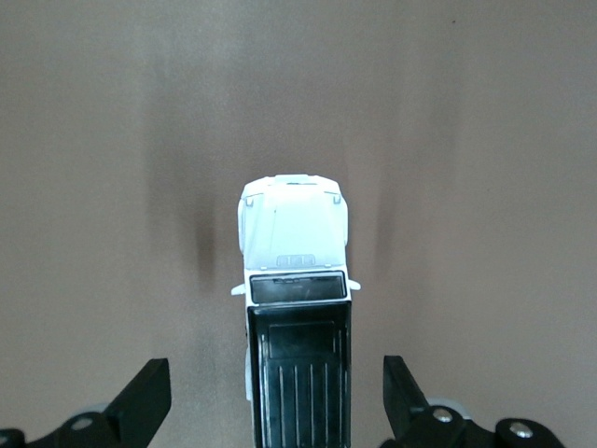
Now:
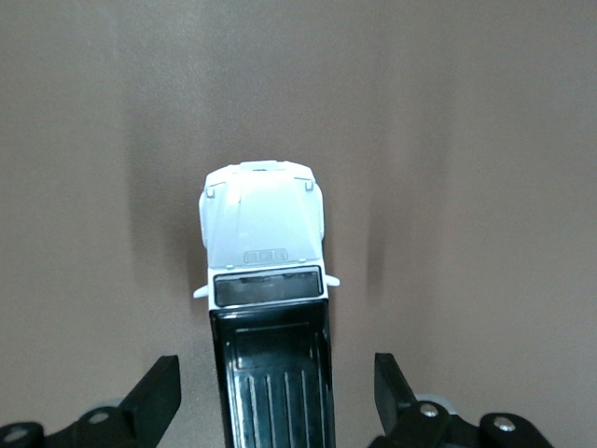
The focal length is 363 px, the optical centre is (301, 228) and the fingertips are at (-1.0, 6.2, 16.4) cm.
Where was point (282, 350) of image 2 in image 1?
[309, 344]
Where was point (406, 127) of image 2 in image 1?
[415, 130]
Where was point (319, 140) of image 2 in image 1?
[333, 138]
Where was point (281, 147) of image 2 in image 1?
[296, 145]
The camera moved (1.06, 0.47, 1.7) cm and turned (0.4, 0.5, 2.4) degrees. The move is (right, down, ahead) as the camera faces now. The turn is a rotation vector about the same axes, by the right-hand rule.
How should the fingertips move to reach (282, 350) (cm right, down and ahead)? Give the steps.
In image 1: (309, 344)
Lens distortion: small
Without the rotation = (309, 344) rotated by (-0.4, -0.5, -2.4) degrees = (311, 346)
Disparity in x = 311 - 282 = 29 px
Pixels from centre = 311 - 301 = 10 px
Depth = (focal length · move right - pixels from centre · move ahead) / disparity = (363 · 1.06 - 10 · 1.7) / 29 = (384.78 - 17) / 29 = 367.78 / 29 = 12.7 cm
Right of the camera = (x - centre x) · depth / focal length = (282 - 301) · 12.7 / 363 = -0.7 cm
Down from the camera = (y - centre y) · depth / focal length = (350 - 228) · 12.7 / 363 = 4.3 cm
Offset = (right, down, depth) - fingertips = (-0.7, 4.3, 12.7) - (-1.0, 6.2, 16.4) = (0.3, -1.9, -3.7) cm
Between the fingers? no
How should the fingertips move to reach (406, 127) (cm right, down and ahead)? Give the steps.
In image 1: (415, 130)
Lens distortion: small
Without the rotation = (415, 130) rotated by (-0.4, -0.5, -2.4) degrees = (407, 128)
Disparity in x = 407 - 406 = 1 px, too small to triangulate
Depth by eye ≈ 17.5 cm
Right of the camera = (x - centre x) · depth / focal length = (406 - 301) · 17.5 / 363 = 5.1 cm
Down from the camera = (y - centre y) · depth / focal length = (127 - 228) · 17.5 / 363 = -4.9 cm
Offset = (right, down, depth) - fingertips = (5.1, -4.9, 17.5) - (-1.0, 6.2, 16.4) = (6.1, -11.1, 1.1) cm
Between the fingers? no
